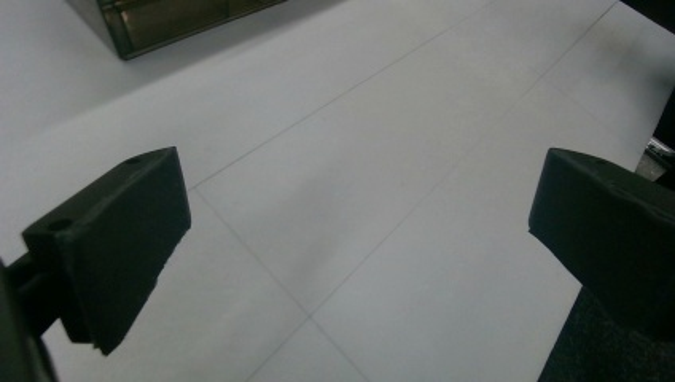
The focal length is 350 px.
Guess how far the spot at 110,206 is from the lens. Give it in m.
Roughly 0.062 m from the viewpoint.
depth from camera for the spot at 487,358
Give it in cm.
Looks like 18.0 cm.
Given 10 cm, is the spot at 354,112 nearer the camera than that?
No
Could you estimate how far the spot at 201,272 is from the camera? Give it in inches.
The camera is 6.6 in from the spot at 201,272.
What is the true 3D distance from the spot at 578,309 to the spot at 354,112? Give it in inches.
Looks like 7.4 in.
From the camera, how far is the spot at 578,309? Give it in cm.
20.7 cm.
